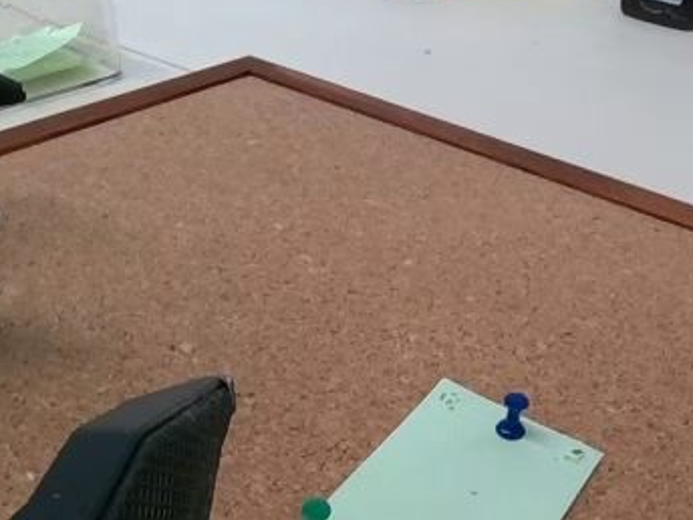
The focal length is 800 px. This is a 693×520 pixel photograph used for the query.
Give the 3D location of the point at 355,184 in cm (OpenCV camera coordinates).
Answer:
(0.5, -3.1, 33.6)

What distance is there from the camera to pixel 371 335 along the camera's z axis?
0.247m

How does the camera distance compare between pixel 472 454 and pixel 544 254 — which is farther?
pixel 544 254

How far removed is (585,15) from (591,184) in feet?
1.096

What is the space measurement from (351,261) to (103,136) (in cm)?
15.2

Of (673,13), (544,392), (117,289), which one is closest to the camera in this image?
(544,392)

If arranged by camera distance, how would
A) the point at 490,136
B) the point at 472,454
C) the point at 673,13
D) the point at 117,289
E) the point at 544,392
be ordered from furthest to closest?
the point at 673,13 → the point at 490,136 → the point at 117,289 → the point at 544,392 → the point at 472,454

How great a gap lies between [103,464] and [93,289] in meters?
0.204

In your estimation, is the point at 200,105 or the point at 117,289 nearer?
the point at 117,289

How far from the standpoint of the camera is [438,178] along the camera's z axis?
34.5 centimetres

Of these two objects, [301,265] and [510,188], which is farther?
[510,188]

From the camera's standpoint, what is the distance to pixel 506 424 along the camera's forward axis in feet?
0.689

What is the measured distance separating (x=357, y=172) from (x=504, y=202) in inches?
2.56

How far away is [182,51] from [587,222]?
0.961 feet

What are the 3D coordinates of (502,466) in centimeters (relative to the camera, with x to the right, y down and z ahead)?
(4.1, 5.4, 20.0)

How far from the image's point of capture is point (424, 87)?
0.459 metres

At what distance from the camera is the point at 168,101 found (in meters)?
0.411

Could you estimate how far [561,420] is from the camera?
215 mm

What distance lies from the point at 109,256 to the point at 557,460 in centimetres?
16.8

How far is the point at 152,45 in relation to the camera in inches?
19.97

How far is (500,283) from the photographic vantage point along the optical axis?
27.4cm

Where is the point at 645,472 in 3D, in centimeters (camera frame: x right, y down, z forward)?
(7.9, 5.6, 19.8)

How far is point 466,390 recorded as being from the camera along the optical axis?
0.226 metres
